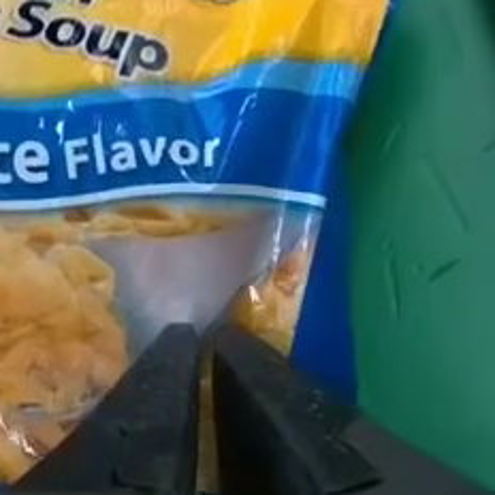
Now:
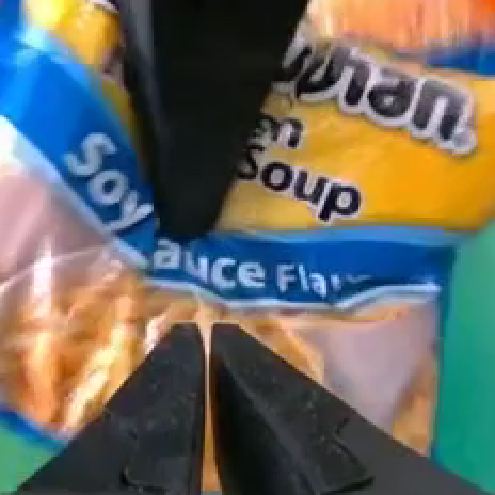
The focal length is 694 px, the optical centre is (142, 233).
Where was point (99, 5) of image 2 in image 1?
out of view
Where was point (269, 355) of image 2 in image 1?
on the gripper
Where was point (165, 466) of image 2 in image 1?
on the gripper
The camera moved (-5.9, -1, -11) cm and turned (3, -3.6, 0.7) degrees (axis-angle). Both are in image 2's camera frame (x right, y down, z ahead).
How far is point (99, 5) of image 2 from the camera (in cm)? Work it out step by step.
In image 1: out of view, so can't triangulate
Depth ≈ 13.6 cm
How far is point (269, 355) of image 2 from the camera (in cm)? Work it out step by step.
In image 1: it moves with the camera, so can't triangulate
Depth ≈ 9.2 cm
